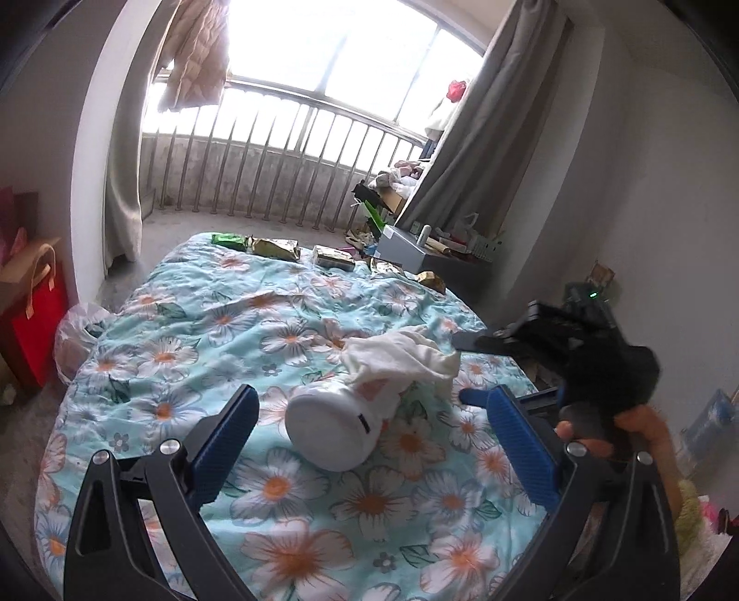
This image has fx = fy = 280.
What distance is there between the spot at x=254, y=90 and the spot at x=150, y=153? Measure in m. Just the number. 0.903
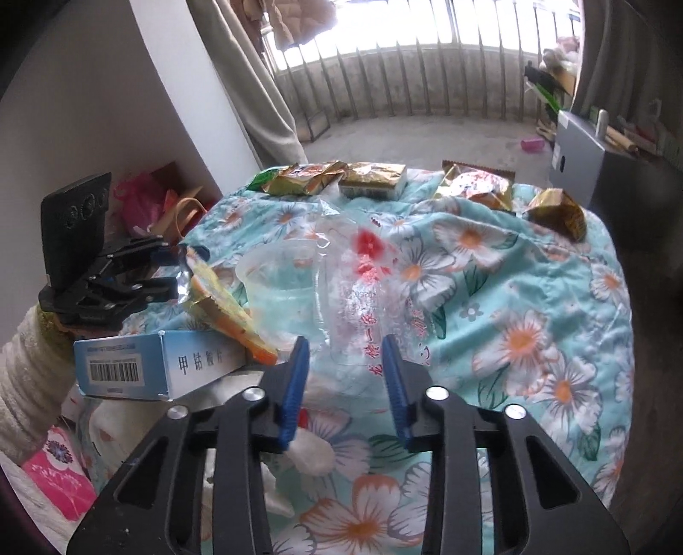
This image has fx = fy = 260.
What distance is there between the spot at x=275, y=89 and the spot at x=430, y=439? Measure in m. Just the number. 1.487
